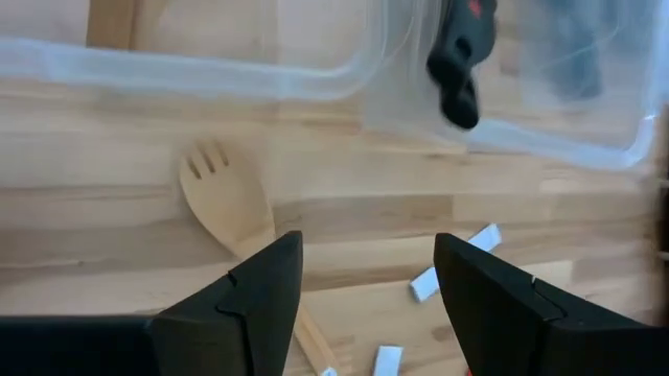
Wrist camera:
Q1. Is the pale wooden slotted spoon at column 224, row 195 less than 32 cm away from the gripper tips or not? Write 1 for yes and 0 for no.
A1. 1

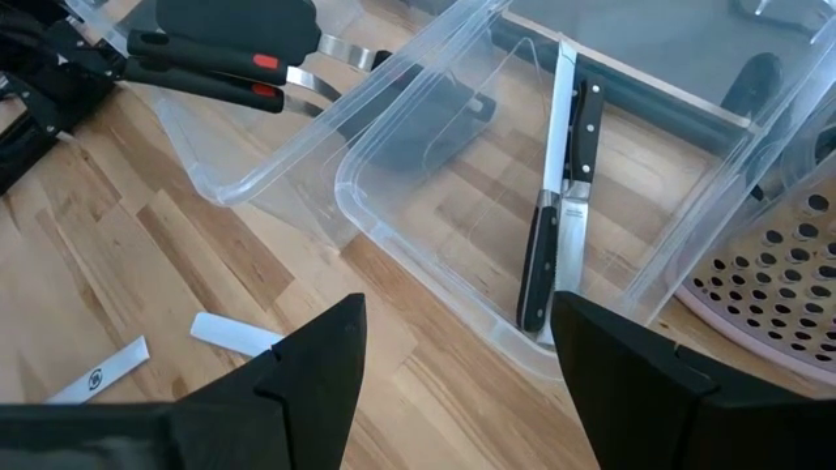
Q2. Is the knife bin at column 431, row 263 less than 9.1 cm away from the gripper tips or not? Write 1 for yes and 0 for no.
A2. 0

